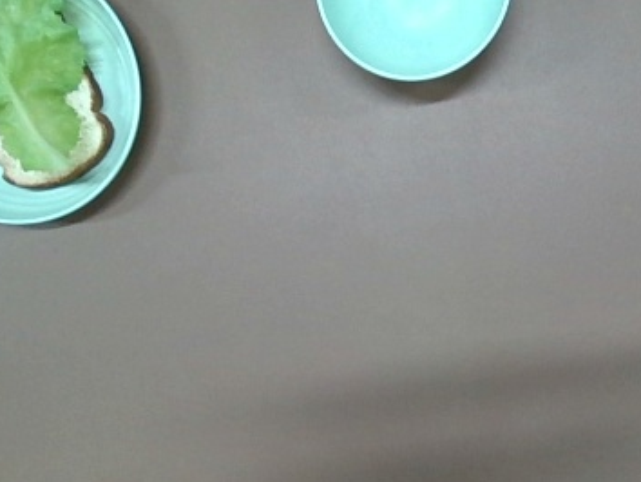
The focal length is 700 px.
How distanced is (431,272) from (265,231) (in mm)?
134

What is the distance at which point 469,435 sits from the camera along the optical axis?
21.17 inches

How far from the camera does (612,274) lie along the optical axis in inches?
20.20

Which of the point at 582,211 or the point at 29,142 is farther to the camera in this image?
the point at 29,142

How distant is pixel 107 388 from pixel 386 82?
331 millimetres

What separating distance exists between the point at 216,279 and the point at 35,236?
0.150m

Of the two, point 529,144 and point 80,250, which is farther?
point 80,250

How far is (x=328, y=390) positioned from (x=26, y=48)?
0.339m

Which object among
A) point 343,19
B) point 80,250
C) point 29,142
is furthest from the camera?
point 80,250

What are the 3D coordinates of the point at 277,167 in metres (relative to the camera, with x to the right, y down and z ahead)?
(-0.031, -0.056, 0.559)

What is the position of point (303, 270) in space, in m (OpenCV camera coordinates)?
(-0.012, 0.024, 0.558)

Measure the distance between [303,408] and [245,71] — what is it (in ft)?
0.873

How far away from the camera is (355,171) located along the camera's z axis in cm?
54.8

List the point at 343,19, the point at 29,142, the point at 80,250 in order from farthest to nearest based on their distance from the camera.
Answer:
the point at 80,250
the point at 29,142
the point at 343,19

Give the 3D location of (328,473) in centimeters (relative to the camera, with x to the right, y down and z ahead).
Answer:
(0.7, 18.8, 56.0)

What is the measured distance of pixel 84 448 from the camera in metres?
0.598

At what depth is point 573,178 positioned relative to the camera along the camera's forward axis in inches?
20.35

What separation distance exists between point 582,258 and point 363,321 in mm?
177

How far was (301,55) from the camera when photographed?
553mm

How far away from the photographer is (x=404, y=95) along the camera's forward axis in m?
0.539

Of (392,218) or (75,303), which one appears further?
(75,303)

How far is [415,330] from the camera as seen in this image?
1.782ft

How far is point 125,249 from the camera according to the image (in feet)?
1.917
